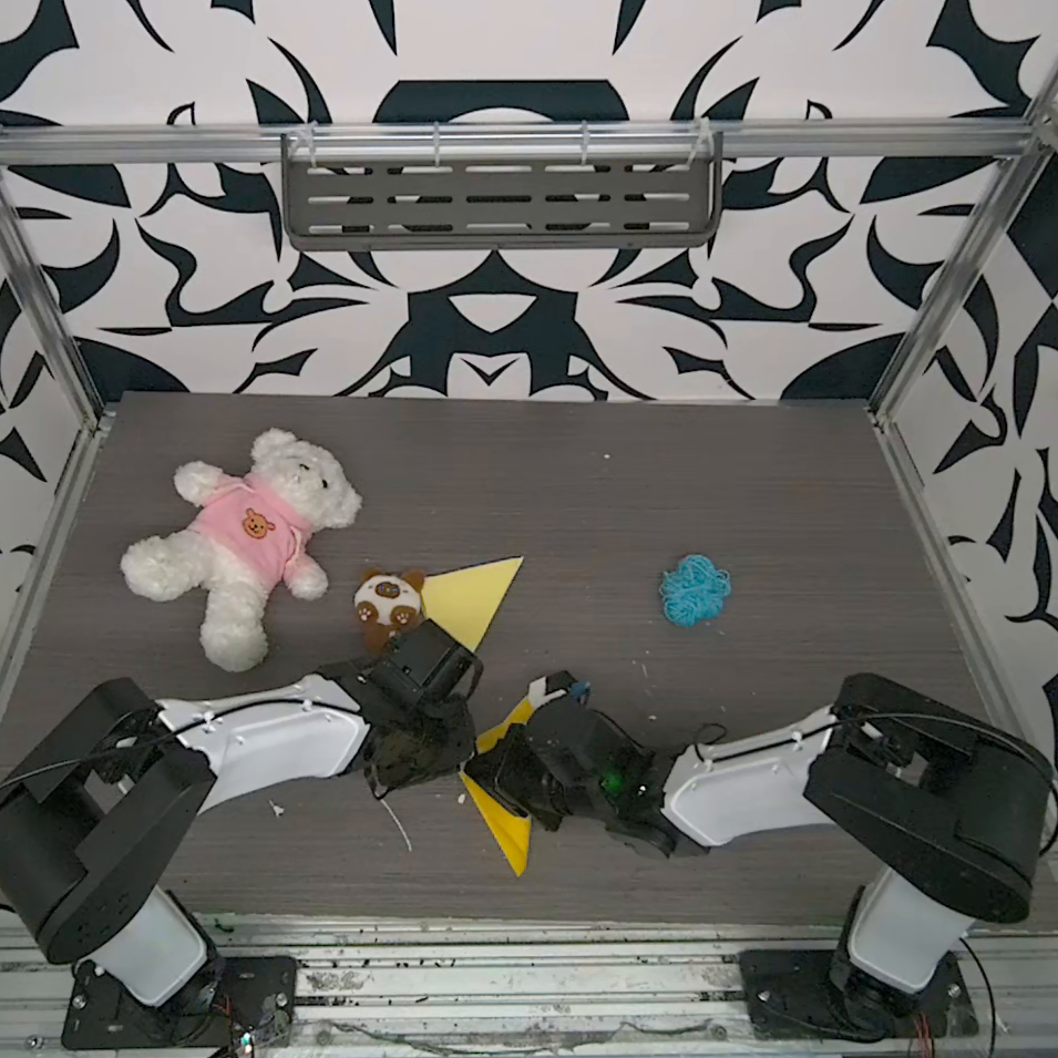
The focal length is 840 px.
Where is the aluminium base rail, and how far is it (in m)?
(369, 994), 0.763 m
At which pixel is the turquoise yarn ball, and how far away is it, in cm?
(694, 593), 99.9 cm
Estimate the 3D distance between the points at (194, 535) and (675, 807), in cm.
59.5
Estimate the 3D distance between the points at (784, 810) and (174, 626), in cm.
64.0
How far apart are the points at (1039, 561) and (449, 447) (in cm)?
75.4
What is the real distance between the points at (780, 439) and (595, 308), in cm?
36.3
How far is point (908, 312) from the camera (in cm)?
115.5
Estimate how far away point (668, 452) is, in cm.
119.8
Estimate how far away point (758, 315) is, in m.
1.155
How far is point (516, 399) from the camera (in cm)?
124.1
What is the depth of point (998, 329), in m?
1.037
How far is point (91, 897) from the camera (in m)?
0.435
